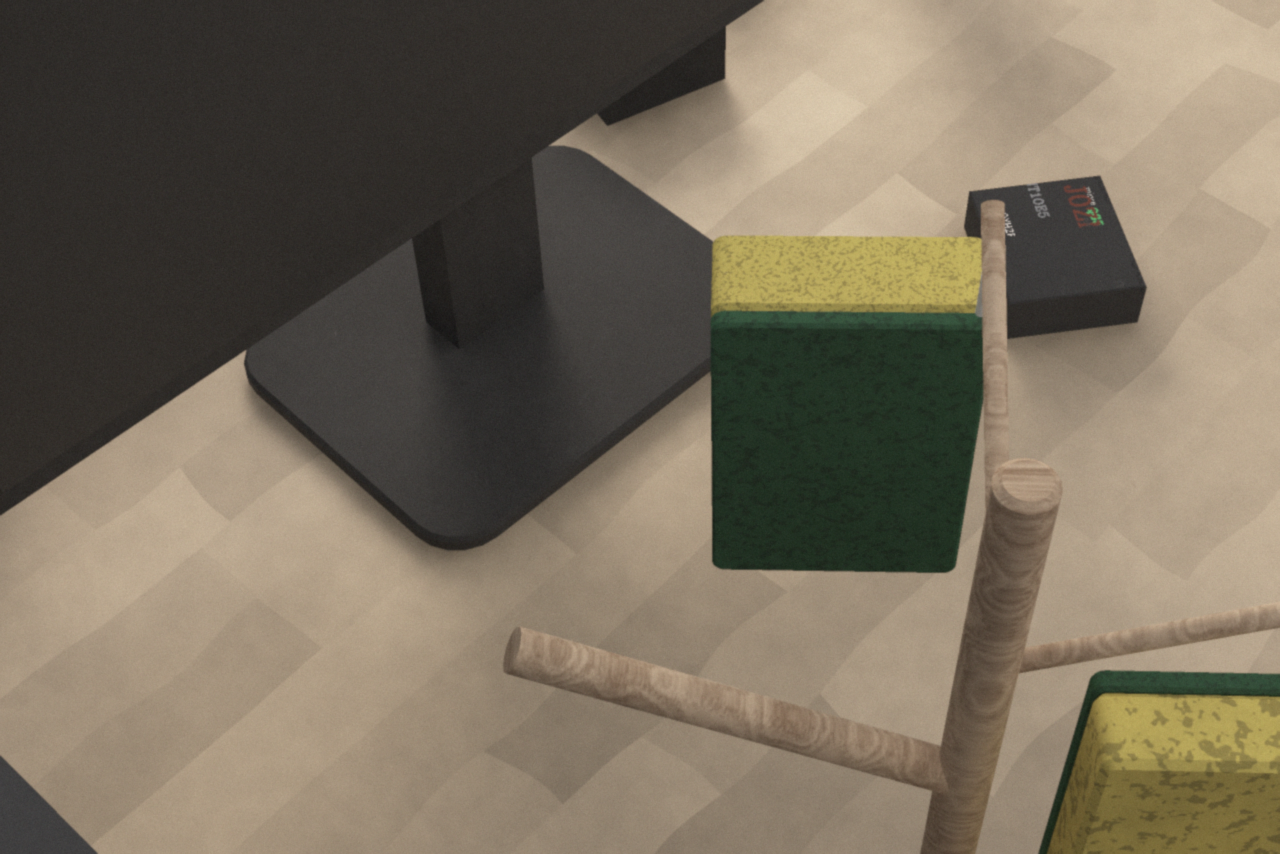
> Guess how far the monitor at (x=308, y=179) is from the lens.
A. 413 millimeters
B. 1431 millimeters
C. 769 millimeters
C
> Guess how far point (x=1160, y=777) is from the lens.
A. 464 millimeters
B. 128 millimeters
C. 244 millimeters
A
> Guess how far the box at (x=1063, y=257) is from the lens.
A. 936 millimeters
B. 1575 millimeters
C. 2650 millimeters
A
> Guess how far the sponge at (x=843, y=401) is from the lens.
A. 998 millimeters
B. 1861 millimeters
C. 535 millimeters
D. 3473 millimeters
C
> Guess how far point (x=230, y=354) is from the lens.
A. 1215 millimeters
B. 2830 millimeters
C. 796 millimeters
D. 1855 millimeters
C
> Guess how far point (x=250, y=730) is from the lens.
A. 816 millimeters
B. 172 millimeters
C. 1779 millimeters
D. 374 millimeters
A
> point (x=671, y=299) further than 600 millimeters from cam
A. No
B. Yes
B
